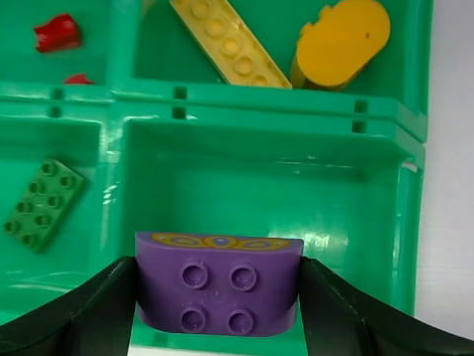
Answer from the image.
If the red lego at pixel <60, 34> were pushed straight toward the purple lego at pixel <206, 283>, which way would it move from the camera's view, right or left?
Right
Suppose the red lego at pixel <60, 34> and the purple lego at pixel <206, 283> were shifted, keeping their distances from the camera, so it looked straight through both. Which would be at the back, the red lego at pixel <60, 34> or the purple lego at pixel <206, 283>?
The red lego
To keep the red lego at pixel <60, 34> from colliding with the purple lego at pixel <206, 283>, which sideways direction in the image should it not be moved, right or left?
Right
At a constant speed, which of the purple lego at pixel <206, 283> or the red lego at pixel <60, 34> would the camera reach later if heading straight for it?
The red lego
